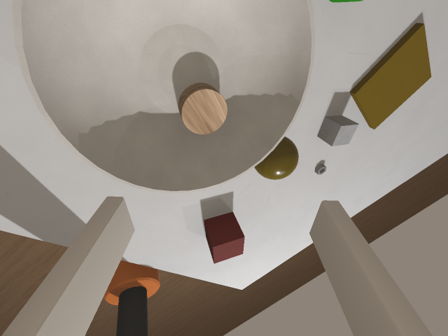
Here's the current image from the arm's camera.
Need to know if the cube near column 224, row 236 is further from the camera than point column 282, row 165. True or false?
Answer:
True.
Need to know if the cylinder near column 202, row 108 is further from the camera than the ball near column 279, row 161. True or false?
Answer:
False.
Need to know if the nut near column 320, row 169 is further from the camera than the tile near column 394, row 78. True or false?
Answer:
True.
